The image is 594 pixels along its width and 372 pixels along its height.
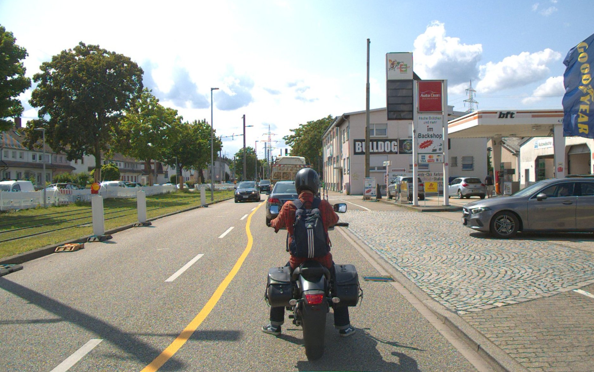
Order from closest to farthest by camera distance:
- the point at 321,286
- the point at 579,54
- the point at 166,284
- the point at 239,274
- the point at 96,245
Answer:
the point at 321,286 < the point at 166,284 < the point at 239,274 < the point at 96,245 < the point at 579,54

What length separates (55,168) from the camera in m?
72.4

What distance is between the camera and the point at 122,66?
3995cm

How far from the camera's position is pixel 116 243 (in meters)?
13.6

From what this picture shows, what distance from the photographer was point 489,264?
8.92 metres

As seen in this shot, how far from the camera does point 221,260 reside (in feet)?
32.9

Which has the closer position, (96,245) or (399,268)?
(399,268)

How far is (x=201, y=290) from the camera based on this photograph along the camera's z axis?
7286 millimetres

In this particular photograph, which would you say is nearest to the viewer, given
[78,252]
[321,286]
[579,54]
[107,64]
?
[321,286]

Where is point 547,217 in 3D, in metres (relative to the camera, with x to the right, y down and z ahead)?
(6.04, 0.72, 12.32)

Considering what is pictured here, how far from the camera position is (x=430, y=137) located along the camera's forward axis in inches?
1009

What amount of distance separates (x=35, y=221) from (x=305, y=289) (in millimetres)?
20567

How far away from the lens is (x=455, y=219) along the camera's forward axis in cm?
1810

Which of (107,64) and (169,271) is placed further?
(107,64)

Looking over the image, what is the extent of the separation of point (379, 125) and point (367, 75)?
44.8 ft

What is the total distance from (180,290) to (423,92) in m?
20.7

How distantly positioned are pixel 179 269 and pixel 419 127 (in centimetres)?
1893

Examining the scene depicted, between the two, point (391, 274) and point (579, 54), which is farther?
point (579, 54)

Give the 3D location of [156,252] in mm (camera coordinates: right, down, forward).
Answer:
(-3096, 1392, 11406)

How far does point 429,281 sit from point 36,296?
5.69 m

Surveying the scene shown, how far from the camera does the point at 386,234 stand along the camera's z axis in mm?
14342

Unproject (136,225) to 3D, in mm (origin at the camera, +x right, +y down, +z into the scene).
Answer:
(-5702, 1331, 18319)

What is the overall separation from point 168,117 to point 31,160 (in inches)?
827
